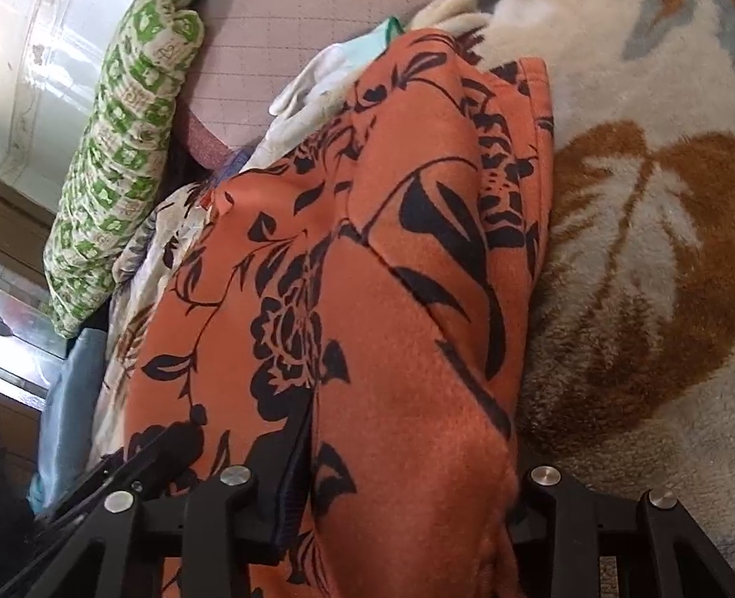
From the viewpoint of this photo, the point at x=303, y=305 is 14 cm away.
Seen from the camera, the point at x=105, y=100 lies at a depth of 36 cm.
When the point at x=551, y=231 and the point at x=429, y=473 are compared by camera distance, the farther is the point at x=551, y=231.
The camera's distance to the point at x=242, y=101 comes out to 40 cm.
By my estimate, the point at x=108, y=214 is 47 cm from the camera.
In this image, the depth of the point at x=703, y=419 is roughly 8 cm.
